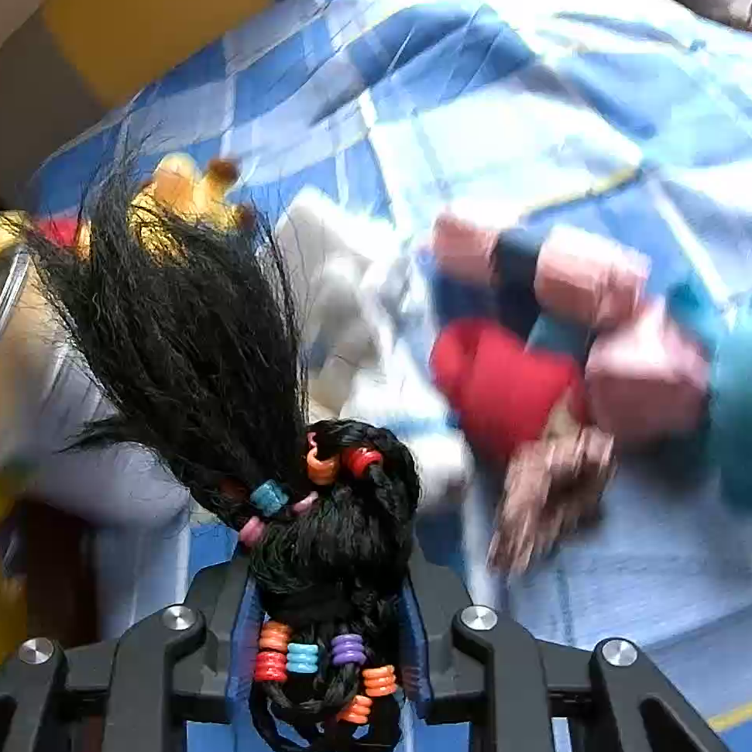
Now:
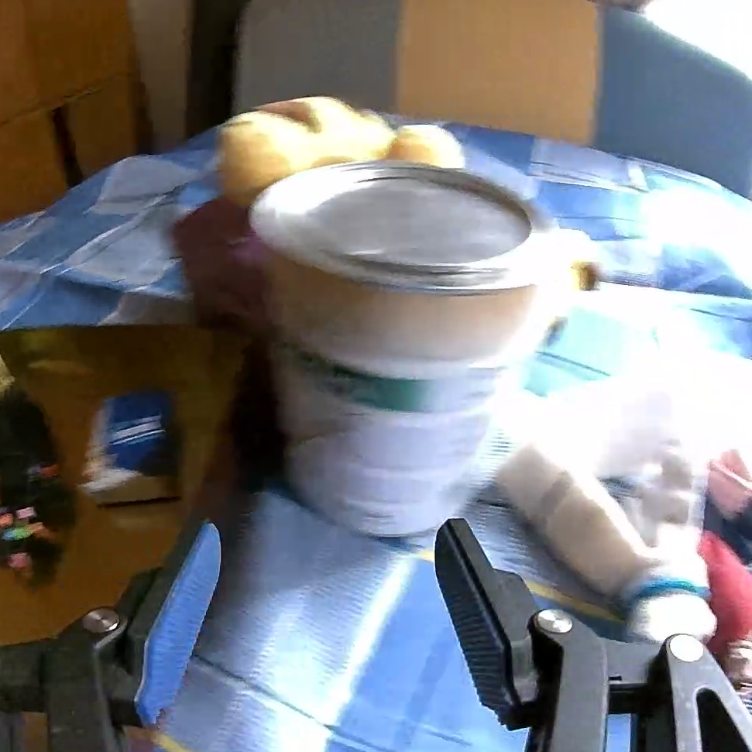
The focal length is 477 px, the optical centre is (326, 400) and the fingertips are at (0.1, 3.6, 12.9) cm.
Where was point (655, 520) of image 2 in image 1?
[351, 370]
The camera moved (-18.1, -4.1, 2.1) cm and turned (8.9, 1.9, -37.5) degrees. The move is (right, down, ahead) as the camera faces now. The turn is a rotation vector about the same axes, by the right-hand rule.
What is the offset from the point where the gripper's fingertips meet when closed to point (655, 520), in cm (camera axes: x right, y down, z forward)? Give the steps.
Match in image 1: (351, 370)
Lens distortion: too large to triangulate
Depth: about 21.0 cm
Right of the camera: about 18.0 cm
Down from the camera: about 6.6 cm
From the fingertips = (right, down, depth) - fingertips = (18.0, 6.6, 21.0) - (0.1, 3.6, 12.9) = (17.9, 3.0, 8.1) cm
Would closing now pinch that exact spot? no
